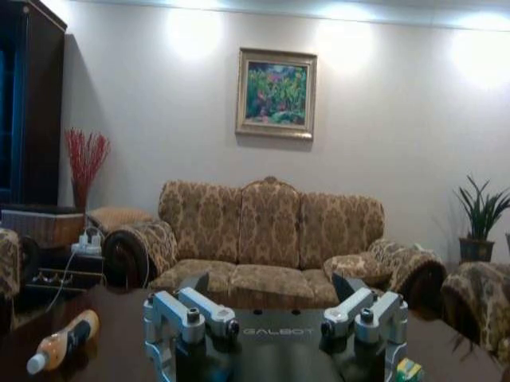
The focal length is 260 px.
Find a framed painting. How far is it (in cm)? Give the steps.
Location: (276, 79)
Endpoints: (238, 91), (315, 96)
Span in the image = √((315 - 238)² + (96 - 91)²) = 77 px
Actual span ≈ 78.6 cm
Depth = focal length × actual span / span in the image = 260 × 78.6 / 77 = 265.4 cm
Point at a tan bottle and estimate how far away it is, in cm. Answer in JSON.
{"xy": [60, 344], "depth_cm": 68.4}
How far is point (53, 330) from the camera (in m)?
0.87
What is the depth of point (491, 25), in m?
2.64
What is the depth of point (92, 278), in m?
1.79
